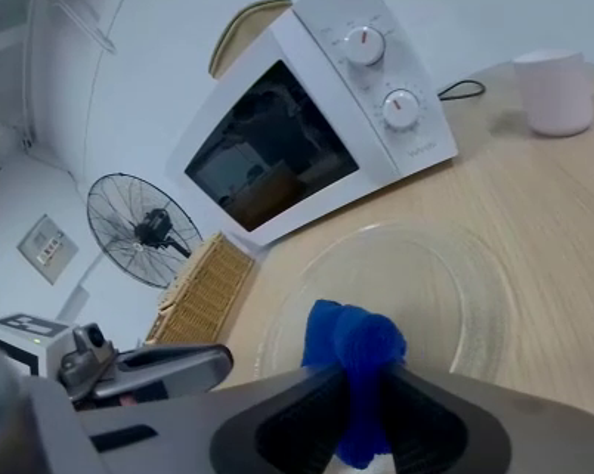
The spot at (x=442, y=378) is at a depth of 66 millimetres.
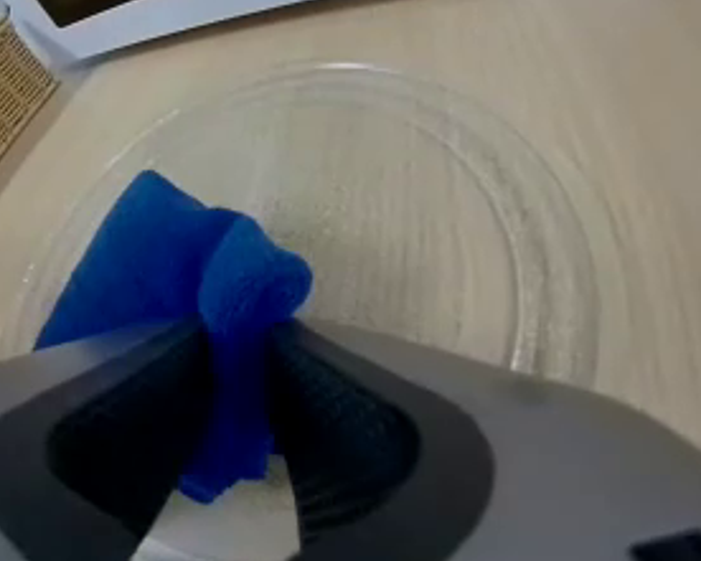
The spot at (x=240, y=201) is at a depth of 168 millimetres.
